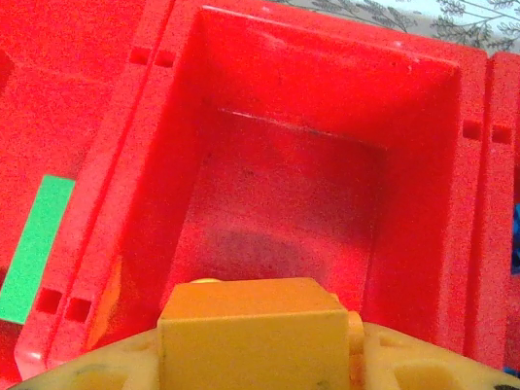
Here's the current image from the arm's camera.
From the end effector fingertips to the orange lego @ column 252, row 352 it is 1in.
